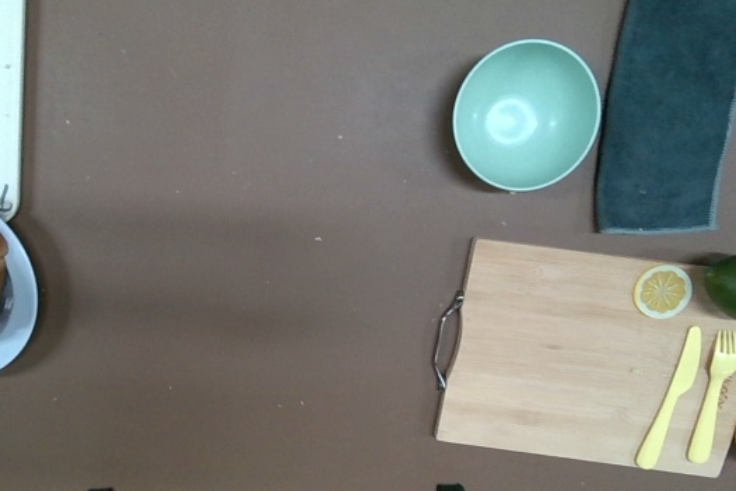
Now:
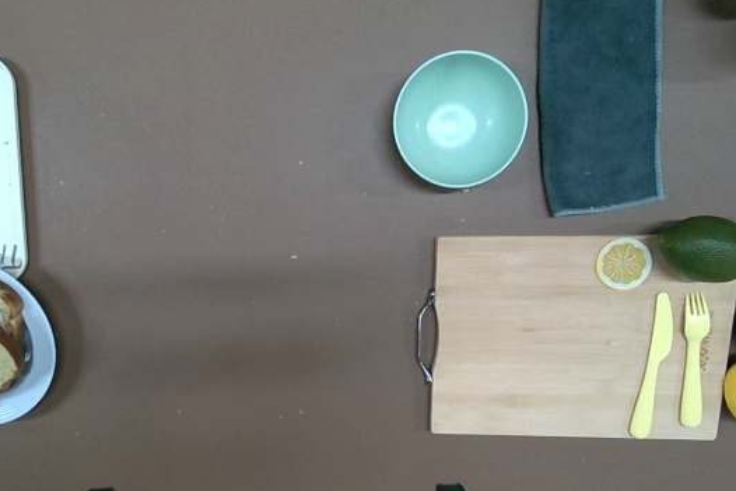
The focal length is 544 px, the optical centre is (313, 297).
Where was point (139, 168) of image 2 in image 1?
[158, 117]
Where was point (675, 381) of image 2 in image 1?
[690, 416]
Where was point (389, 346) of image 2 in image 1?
[406, 345]
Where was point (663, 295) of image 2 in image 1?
[696, 329]
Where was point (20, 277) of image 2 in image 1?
[8, 221]
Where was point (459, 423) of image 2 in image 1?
[466, 432]
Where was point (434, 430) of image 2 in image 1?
[439, 436]
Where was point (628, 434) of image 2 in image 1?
[634, 463]
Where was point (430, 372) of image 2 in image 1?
[444, 378]
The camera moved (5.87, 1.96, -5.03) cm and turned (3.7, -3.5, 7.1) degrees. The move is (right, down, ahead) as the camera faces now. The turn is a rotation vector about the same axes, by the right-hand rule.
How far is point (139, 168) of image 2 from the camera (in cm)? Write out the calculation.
Same point in image 1: (158, 117)
Lens distortion: small
Corrected for the turn = (158, 117) rotated by (-3.7, 3.5, -7.1) degrees = (178, 175)
Parallax in x = 178 − 139 = 39 px
Pixels from centre = 178 − 313 = -135 px
Depth = (focal length × move right − pixels from centre × move ahead) ÷ parallax = (544 × 5.87 − (-135) × (-5.03)) ÷ 39 = (3193.28 − 679.05) ÷ 39 = 2514.23 ÷ 39 = 64.5 cm
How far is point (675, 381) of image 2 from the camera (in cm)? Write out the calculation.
Same point in image 1: (690, 416)
Lens distortion: small
Corrected for the turn = (690, 416) rotated by (-3.7, 3.5, -7.1) degrees = (762, 407)
Parallax in x = 762 − 675 = 87 px
Pixels from centre = 762 − 313 = 449 px
Depth = (focal length × move right − pixels from centre × move ahead) ÷ parallax = (544 × 5.87 − 449 × (-5.03)) ÷ 87 = (3193.28 − (-2258.47)) ÷ 87 = 5451.75 ÷ 87 = 62.7 cm
